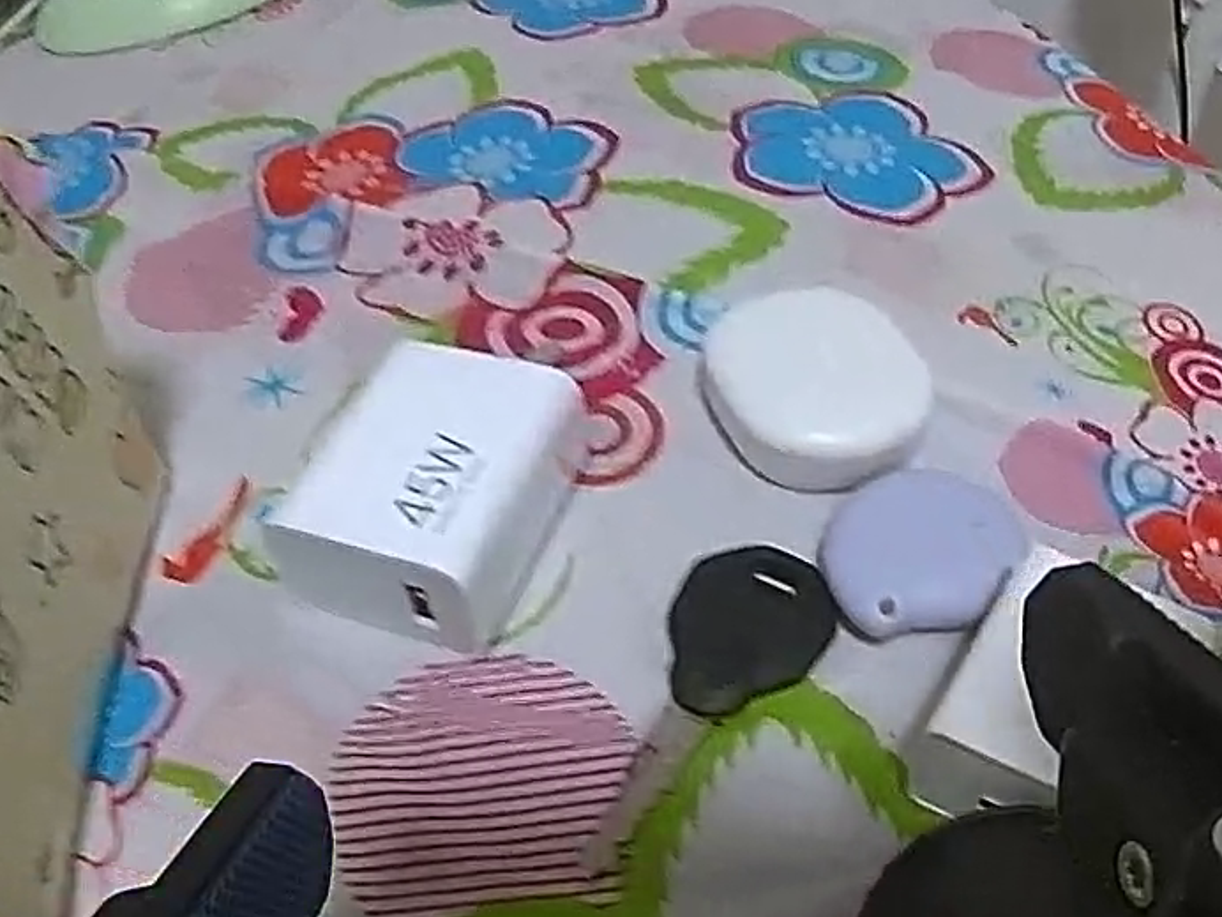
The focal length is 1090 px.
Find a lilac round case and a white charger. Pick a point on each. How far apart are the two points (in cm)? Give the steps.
Lilac round case: pixel (920, 550), depth: about 20.9 cm
White charger: pixel (429, 493), depth: about 19.3 cm
Difference across the image: about 9.2 cm
Depth difference = 20.9 - 19.3 = 1.6 cm
Straight-line distance = sqrt(difference across the image^2 + depth difference^2) = sqrt(9.2^2 + 1.6^2) = 9.3 cm
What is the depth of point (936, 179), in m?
0.325
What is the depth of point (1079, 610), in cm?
9.8
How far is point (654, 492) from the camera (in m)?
0.231
